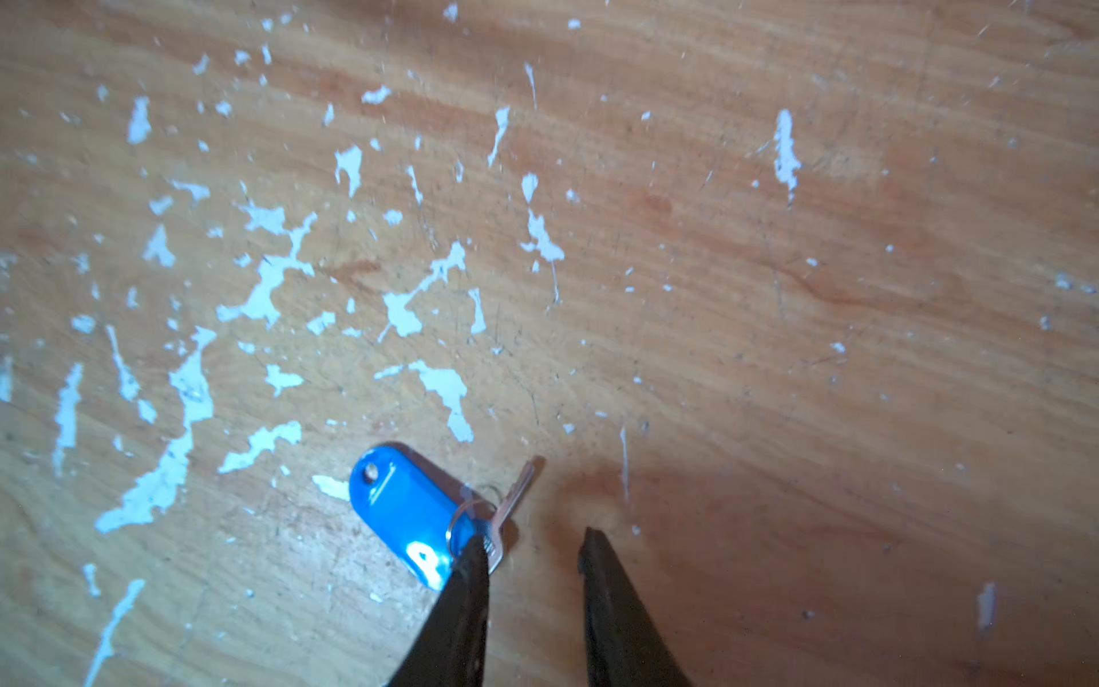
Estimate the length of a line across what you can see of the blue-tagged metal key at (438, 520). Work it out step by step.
True size ≈ 4.7 cm
Edge pixels: (355, 510), (501, 528)
Apparent size = √((501 − 355)² + (528 − 510)²) = 147 px
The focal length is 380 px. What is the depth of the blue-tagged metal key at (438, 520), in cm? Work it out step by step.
Depth = focal length × true size / apparent size = 380 × 4.7 / 147 = 12.1 cm
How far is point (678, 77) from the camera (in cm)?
14.4
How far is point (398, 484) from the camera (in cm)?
12.2
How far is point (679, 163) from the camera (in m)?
0.138
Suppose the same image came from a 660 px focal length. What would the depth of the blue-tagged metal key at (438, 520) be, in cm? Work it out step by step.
Depth = focal length × true size / apparent size = 660 × 4.7 / 147 = 21.1 cm
